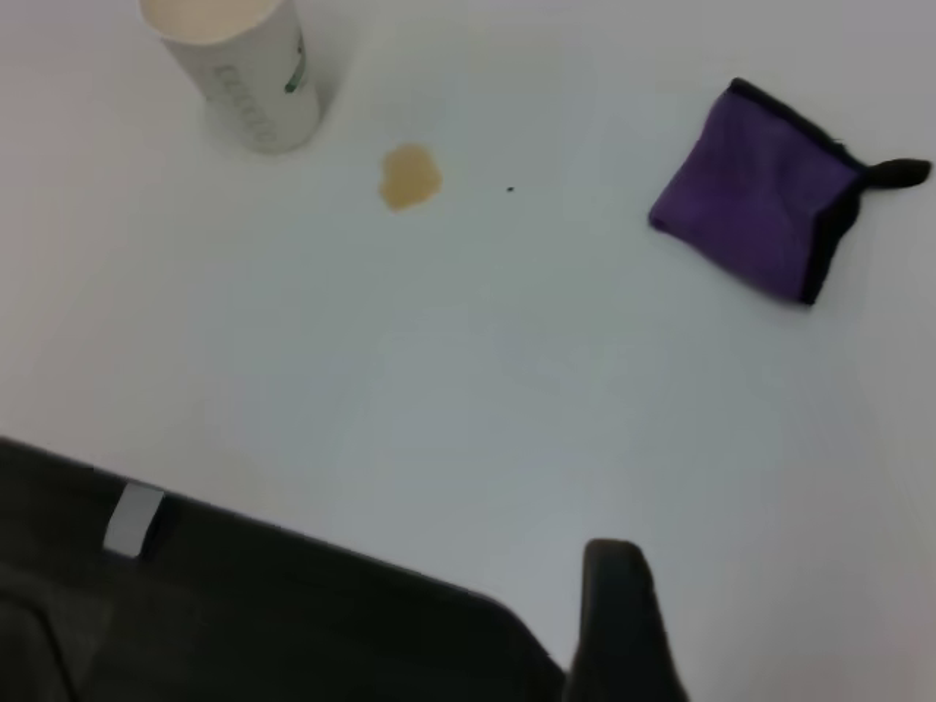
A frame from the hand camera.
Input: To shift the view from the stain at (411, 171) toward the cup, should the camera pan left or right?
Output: Left.
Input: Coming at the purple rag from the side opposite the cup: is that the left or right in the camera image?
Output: Right.
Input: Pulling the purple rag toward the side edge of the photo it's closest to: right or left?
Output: Right.
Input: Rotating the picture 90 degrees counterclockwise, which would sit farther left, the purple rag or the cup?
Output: The cup.
